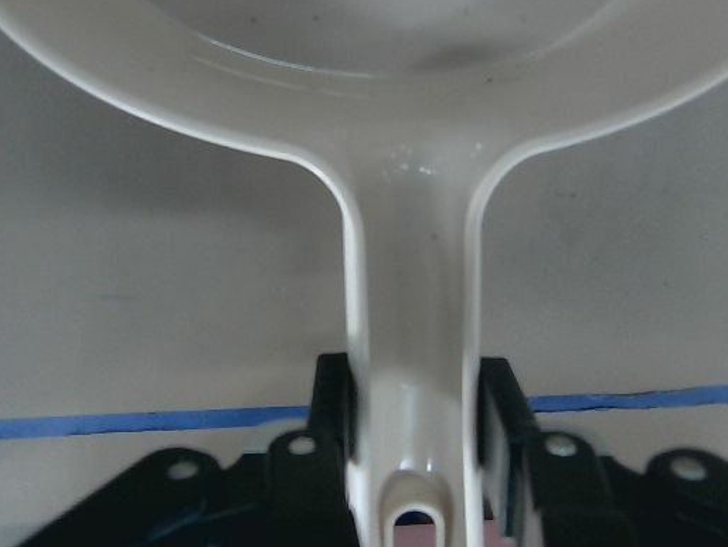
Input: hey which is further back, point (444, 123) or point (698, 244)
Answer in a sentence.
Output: I'd go with point (698, 244).
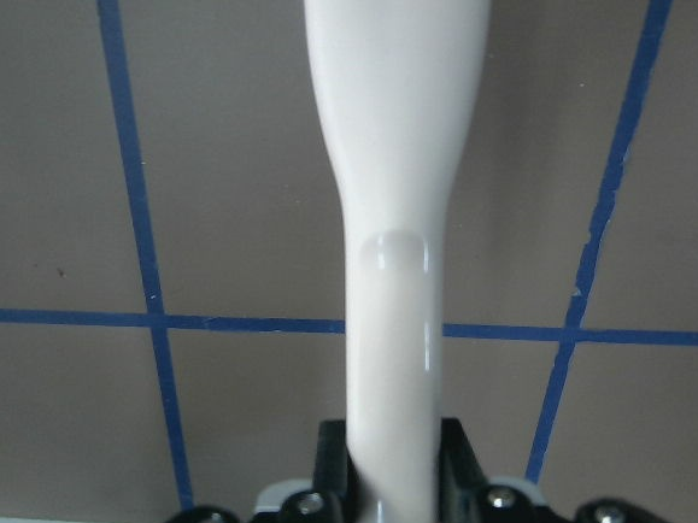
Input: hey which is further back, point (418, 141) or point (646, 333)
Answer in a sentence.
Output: I'd go with point (646, 333).
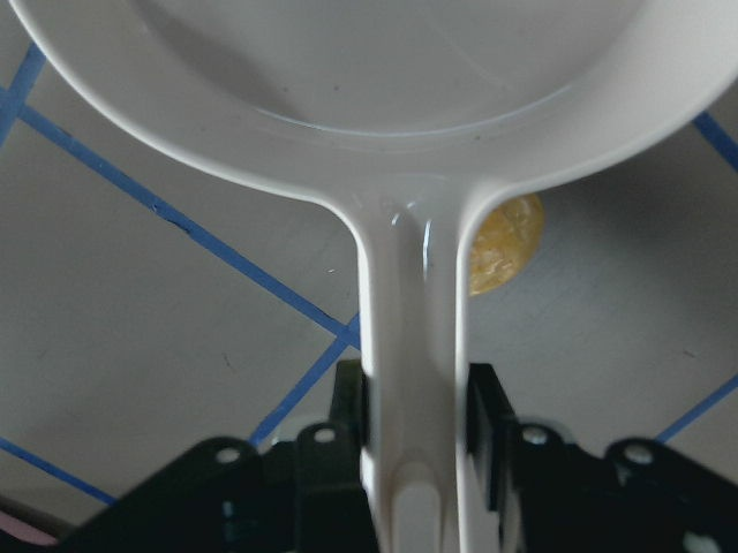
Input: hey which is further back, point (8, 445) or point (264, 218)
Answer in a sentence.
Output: I'd go with point (8, 445).
